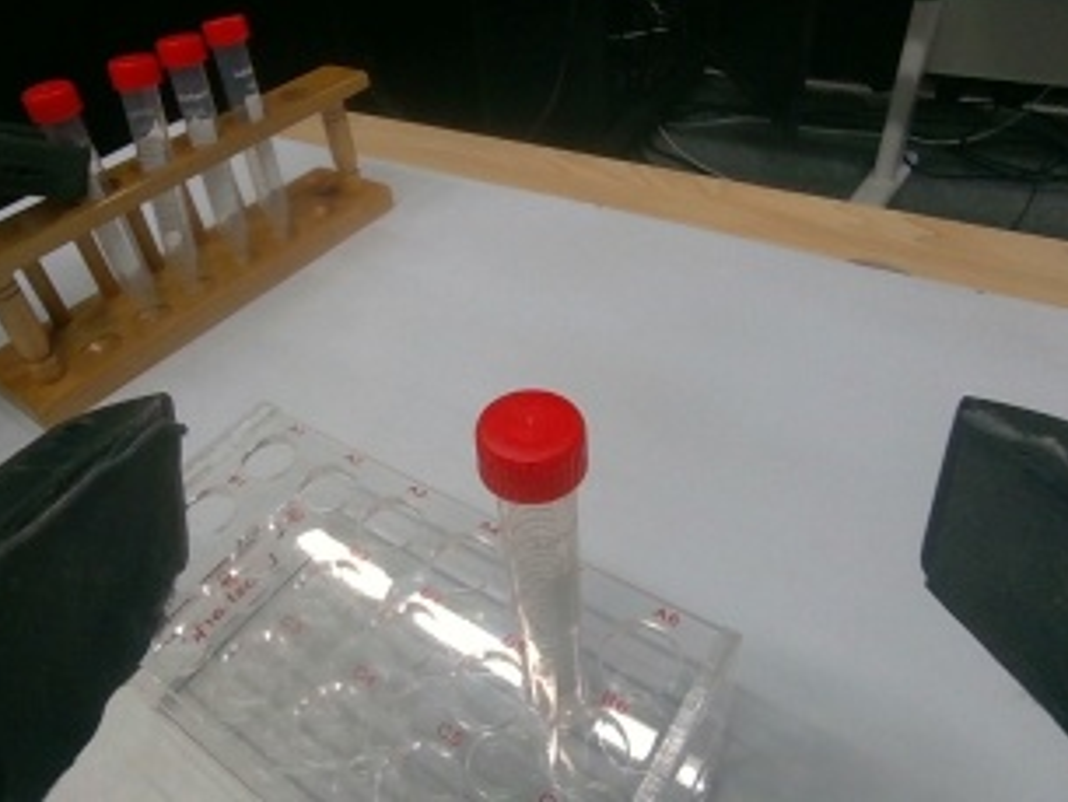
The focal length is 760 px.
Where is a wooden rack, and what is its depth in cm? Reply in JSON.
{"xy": [75, 351], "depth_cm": 37.6}
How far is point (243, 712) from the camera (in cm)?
16.7
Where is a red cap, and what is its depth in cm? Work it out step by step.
Pixel: (530, 425)
Endpoints: (532, 390), (532, 502)
Size in pixels = 502 - 390 = 112 px
Real size ≈ 2.2 cm
Depth = focal length * real size / size in pixels = 760 * 2.2 / 112 = 14.9 cm
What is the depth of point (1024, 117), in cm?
174.8
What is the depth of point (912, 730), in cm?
21.2
